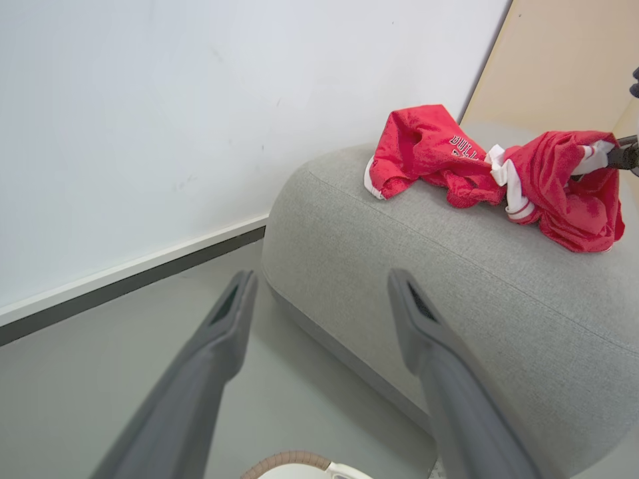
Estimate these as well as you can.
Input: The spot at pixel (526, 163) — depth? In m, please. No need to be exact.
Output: 0.40 metres or so.
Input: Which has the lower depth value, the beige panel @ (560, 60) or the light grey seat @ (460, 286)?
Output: The closer one is the light grey seat.
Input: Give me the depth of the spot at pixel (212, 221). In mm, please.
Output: It's about 720 millimetres away.
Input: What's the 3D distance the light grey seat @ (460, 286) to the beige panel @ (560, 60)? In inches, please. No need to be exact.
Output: Looks like 58 inches.
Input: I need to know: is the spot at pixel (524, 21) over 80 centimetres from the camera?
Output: Yes.
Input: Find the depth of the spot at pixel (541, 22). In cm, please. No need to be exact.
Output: Its depth is about 132 centimetres.
